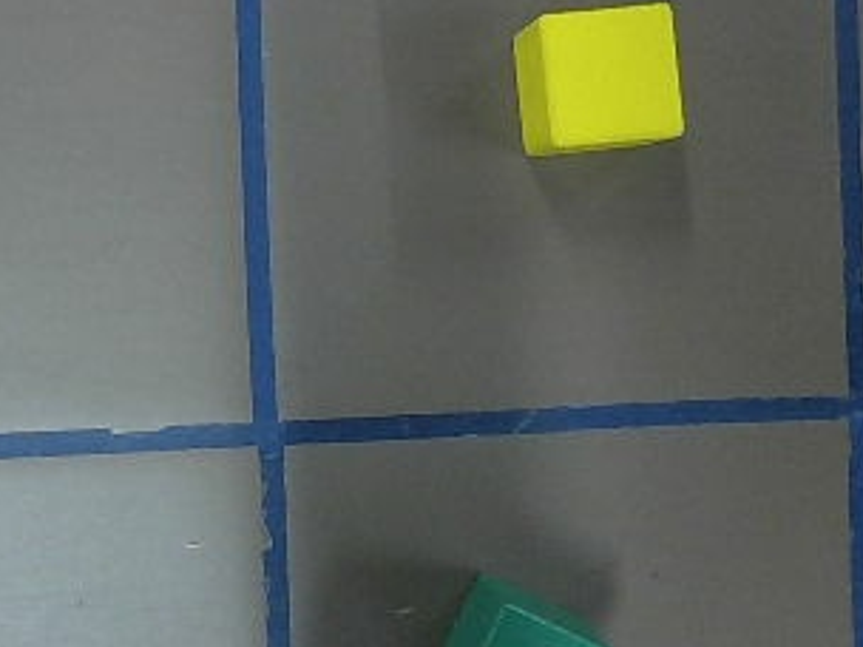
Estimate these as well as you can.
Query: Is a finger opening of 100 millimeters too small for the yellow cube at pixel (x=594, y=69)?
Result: Nope
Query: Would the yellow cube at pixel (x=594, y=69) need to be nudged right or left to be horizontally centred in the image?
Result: Left
